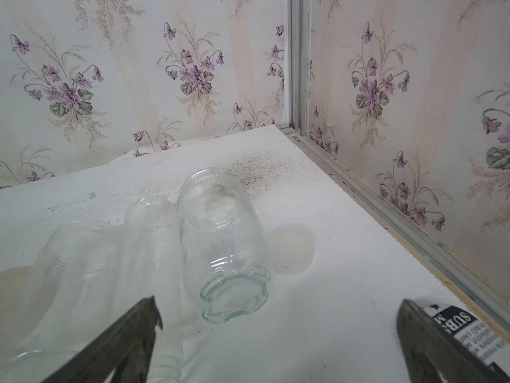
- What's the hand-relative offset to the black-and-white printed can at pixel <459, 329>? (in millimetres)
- right by 130 mm, down by 76 mm, forward by 43 mm
